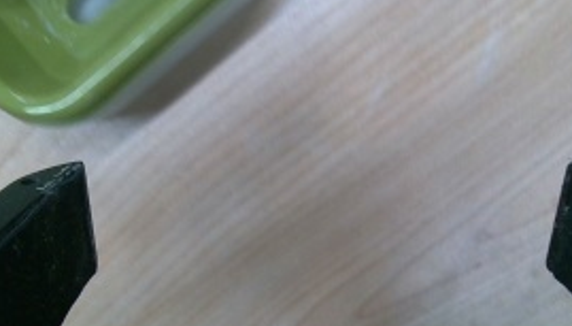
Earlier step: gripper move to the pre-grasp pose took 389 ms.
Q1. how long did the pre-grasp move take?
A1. The pre-grasp move took 389 ms.

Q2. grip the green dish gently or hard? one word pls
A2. Gently

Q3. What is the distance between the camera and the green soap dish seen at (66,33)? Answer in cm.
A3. I'd estimate 14.0cm.

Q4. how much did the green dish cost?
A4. Can't tell the price of the green dish from a photo.

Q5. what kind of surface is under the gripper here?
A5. It's a light surface with a wood-grain look.

